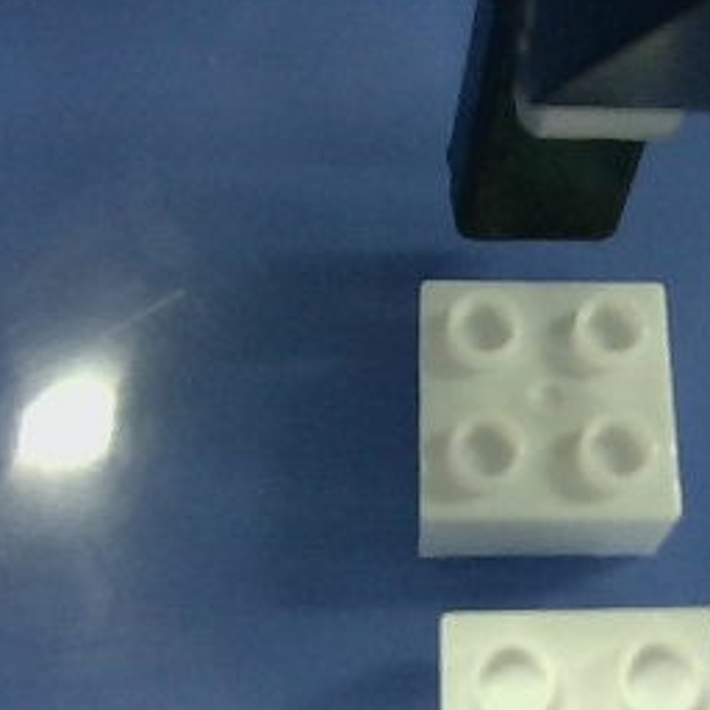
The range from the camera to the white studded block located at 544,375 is 16 centimetres.
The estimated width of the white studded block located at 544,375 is 3 centimetres.
